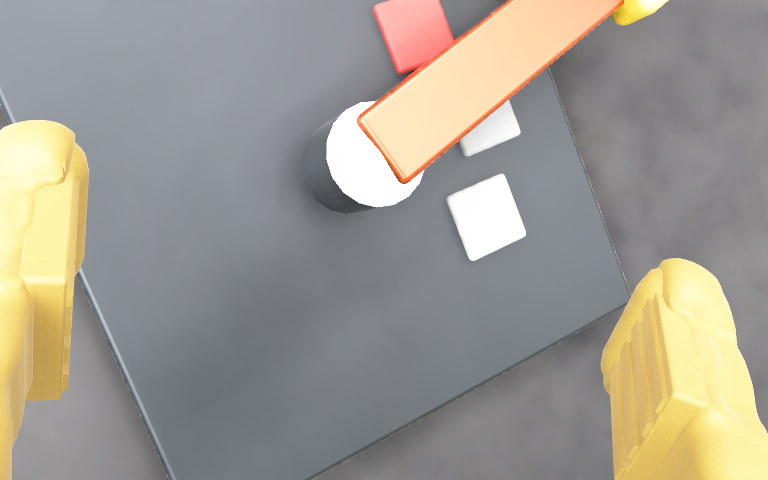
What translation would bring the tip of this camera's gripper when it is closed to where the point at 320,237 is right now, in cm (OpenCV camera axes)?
(-1.6, -0.4, 7.4)

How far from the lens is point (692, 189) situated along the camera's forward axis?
0.900ft

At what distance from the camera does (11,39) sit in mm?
182

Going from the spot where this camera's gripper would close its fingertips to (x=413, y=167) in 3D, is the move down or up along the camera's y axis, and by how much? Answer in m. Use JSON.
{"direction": "up", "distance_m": 0.022}

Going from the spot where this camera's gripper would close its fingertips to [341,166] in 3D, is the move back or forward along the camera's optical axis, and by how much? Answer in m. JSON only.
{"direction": "forward", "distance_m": 0.049}

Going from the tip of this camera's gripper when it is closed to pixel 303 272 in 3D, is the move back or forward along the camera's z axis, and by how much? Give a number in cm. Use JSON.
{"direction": "forward", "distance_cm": 7.1}

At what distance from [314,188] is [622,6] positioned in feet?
0.356

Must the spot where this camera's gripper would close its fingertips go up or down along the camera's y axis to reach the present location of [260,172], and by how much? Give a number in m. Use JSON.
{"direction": "up", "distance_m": 0.023}

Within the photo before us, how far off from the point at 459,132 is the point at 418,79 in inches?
0.71

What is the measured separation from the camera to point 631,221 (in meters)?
0.264

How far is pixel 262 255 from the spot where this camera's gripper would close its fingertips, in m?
0.074

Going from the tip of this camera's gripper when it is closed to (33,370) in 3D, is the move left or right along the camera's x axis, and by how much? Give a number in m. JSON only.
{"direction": "left", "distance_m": 0.045}

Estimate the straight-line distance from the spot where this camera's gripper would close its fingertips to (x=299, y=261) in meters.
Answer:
0.074

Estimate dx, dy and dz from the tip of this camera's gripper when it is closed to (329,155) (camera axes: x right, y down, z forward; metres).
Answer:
(-0.011, -0.025, 0.048)

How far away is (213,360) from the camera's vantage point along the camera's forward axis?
197 mm

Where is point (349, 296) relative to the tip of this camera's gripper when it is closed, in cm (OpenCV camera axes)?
(-0.7, 1.3, 7.6)

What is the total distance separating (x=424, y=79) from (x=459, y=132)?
17 millimetres

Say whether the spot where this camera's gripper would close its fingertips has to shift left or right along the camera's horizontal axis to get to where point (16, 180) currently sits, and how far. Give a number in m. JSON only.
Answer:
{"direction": "left", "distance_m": 0.052}

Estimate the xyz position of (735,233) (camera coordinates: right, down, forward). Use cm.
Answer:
(13.8, -0.3, 28.1)

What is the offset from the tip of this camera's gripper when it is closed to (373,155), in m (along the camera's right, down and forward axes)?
(0.000, -0.025, 0.051)
